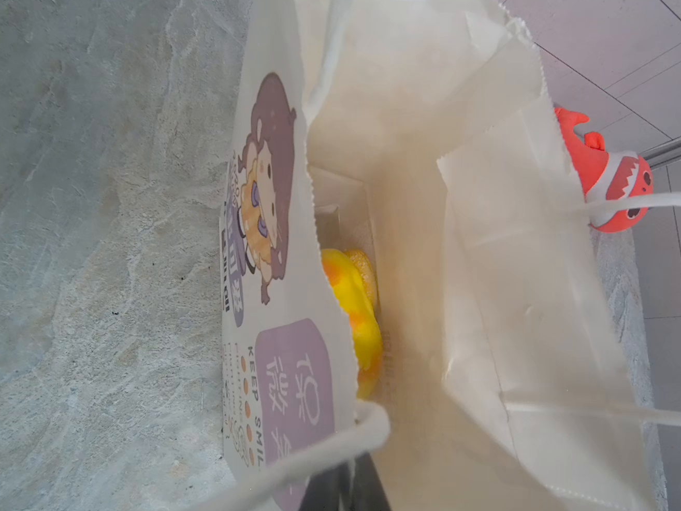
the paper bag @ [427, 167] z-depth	24.5 cm
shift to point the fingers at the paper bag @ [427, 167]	right 6.2 cm / up 3.2 cm
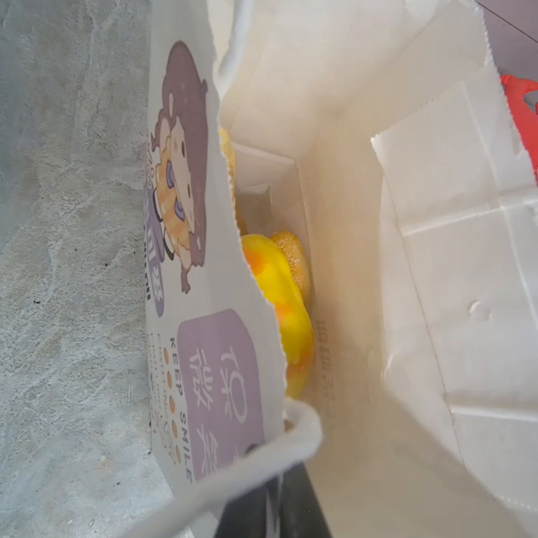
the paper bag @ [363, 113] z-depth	22.7 cm
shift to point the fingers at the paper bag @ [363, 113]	right 6.0 cm / up 5.3 cm
